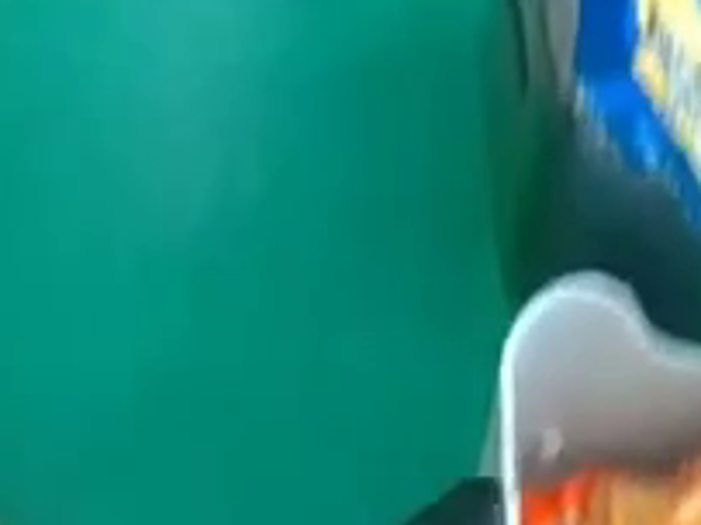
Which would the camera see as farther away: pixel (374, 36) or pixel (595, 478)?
Pixel (374, 36) is more distant.

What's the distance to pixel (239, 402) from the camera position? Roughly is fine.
Looks like 282 millimetres.

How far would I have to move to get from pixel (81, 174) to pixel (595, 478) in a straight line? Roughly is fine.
It's about 158 millimetres.

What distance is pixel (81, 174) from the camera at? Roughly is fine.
Estimated at 315 millimetres.

